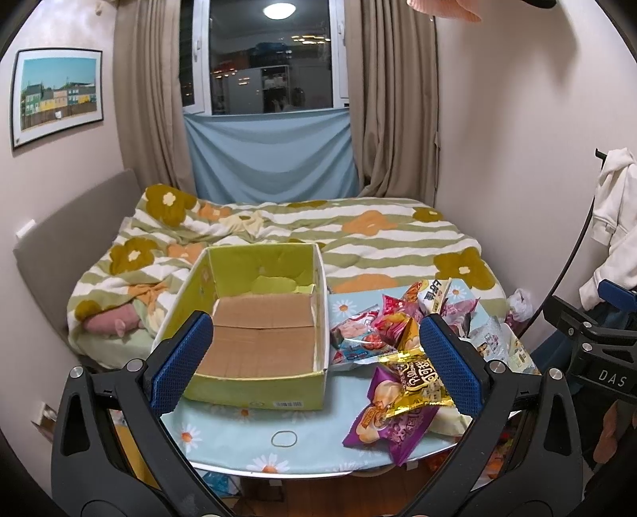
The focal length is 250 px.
1. How far is pixel (x=329, y=39) away from pixel (x=307, y=229) (m)? Answer in a sentence.
distance from pixel (x=329, y=39) to pixel (x=307, y=229) is roughly 1.33 m
2. Say the depth of pixel (x=448, y=153). Give it in m. Answer in a sentence.
The estimated depth of pixel (x=448, y=153) from the camera is 1.38 m.
3. Which of pixel (x=307, y=229) and pixel (x=267, y=323) is at the front, depth-wise? Answer in a sentence.
When pixel (x=307, y=229) and pixel (x=267, y=323) are compared by distance to the camera, the closer is pixel (x=267, y=323).
4. Estimate how far from the lens pixel (x=318, y=51) is. Give it in m. Answer in a sentence.
The distance from the camera to pixel (x=318, y=51) comes out to 1.29 m.
5. What is the true 3D distance from pixel (x=267, y=323) to pixel (x=258, y=109) (m)? Answer in a sentence.
As the crow flies, pixel (x=267, y=323) to pixel (x=258, y=109) is 1.50 m.
6. Give me the depth of pixel (x=452, y=121). Give it in m. Answer in a sentence.
The depth at pixel (x=452, y=121) is 1.24 m.
7. Compute the depth of pixel (x=258, y=109) in camera coordinates. Give it in m. Answer in a sentence.
Pixel (x=258, y=109) has a depth from the camera of 1.47 m.
8. is pixel (x=329, y=39) closer than 1 m to the camera
no
